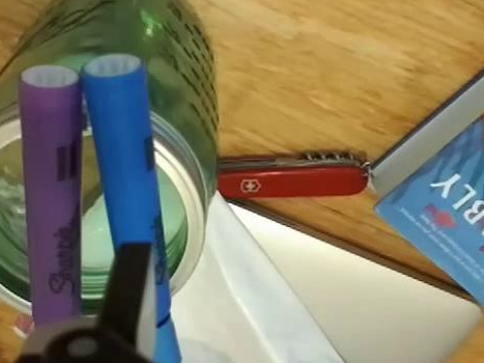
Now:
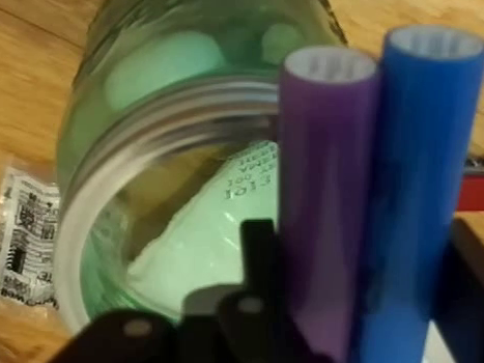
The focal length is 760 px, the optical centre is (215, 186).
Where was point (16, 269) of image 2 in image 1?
out of view
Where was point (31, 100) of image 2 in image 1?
out of view
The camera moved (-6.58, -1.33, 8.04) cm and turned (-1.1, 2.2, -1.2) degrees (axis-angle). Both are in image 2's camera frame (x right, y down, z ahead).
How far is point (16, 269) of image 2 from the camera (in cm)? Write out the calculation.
Match in image 1: out of view, so can't triangulate
Depth: about 36.5 cm
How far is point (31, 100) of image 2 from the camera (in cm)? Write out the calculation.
Match in image 1: out of view, so can't triangulate
Depth: about 32.6 cm
